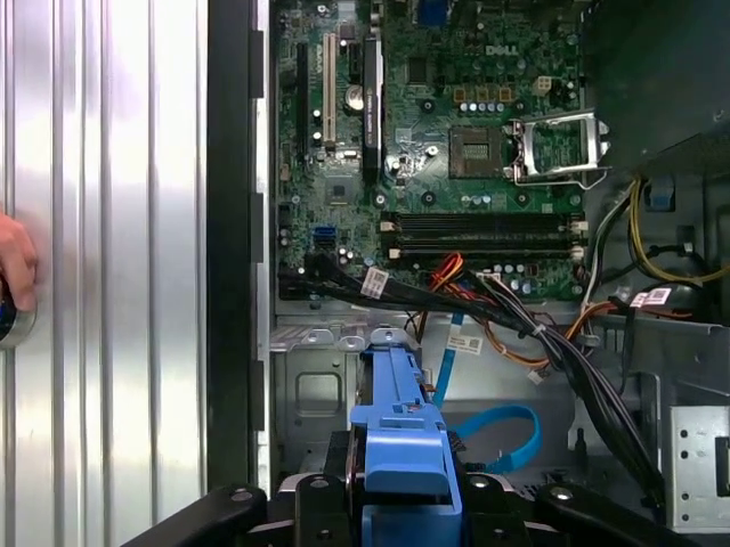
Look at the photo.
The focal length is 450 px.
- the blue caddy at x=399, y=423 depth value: 12cm
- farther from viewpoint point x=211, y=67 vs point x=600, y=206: Point x=600, y=206
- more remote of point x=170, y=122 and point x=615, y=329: Point x=170, y=122
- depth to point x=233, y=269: 20cm
